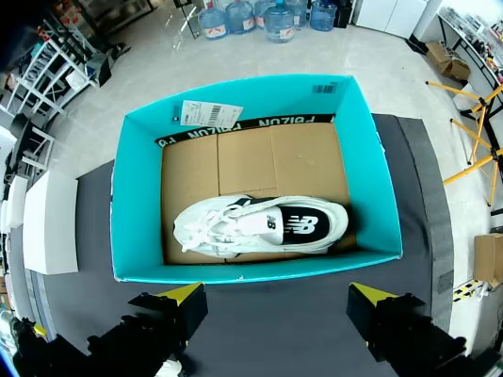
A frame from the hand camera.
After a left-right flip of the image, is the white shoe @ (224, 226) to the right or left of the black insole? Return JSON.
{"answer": "right"}

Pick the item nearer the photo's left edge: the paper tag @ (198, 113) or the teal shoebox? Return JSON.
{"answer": "the paper tag"}

